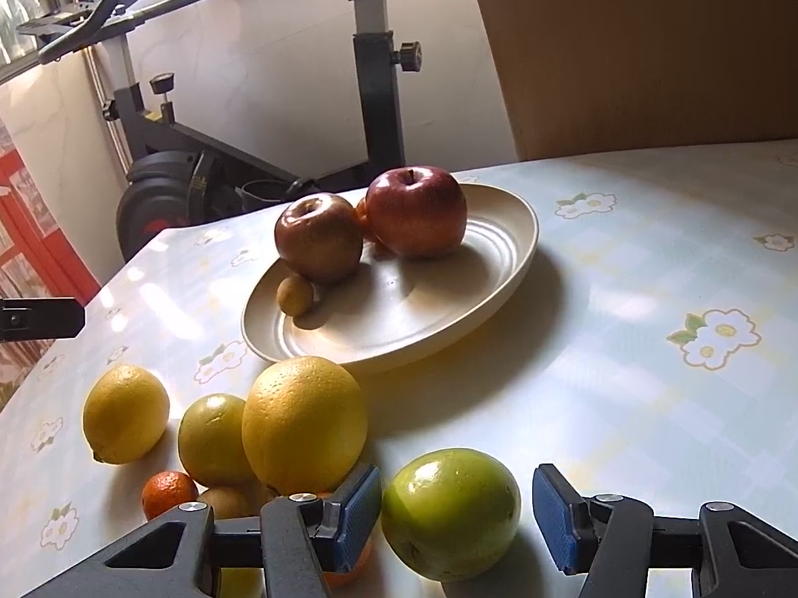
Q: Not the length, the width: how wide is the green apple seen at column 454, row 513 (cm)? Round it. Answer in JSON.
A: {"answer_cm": 4}
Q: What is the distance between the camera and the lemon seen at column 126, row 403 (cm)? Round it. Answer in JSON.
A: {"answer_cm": 25}
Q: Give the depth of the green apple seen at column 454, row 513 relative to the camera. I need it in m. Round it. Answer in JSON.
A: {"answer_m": 0.13}
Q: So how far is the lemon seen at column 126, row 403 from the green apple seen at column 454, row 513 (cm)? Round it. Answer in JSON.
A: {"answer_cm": 23}
